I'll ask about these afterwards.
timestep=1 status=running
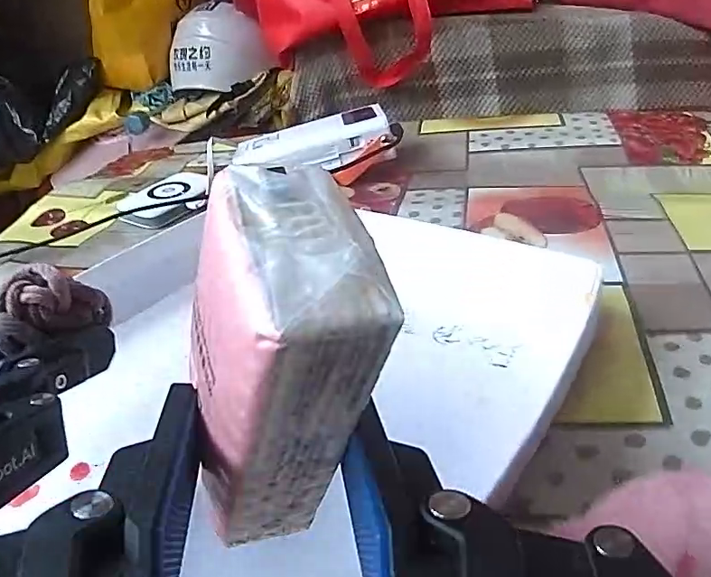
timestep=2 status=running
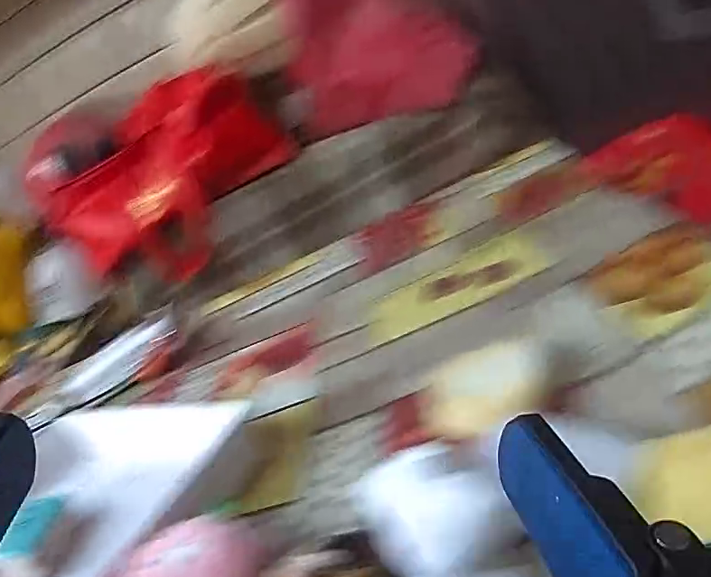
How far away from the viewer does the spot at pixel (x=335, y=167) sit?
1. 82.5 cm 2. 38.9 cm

1

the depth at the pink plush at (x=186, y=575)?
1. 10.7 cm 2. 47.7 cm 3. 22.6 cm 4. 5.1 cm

3

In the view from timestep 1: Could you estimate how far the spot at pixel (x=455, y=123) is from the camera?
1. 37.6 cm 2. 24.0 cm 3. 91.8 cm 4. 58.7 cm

4

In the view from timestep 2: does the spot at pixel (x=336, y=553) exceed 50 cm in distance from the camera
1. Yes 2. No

2

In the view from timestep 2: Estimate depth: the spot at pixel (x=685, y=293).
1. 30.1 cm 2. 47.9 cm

1

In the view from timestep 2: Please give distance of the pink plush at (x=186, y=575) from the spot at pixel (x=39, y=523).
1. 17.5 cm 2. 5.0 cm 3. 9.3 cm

1

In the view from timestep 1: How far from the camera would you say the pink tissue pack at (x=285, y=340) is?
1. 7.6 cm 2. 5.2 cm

1

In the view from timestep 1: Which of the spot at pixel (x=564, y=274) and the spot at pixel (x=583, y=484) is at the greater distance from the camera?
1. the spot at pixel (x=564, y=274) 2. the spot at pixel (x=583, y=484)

1

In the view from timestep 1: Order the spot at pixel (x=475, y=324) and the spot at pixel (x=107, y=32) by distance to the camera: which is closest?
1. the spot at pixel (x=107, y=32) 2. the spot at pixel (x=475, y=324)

2

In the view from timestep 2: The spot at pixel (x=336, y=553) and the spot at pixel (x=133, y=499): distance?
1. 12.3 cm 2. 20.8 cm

2

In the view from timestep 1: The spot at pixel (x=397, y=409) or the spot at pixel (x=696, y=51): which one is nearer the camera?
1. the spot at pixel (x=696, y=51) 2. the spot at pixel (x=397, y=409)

2

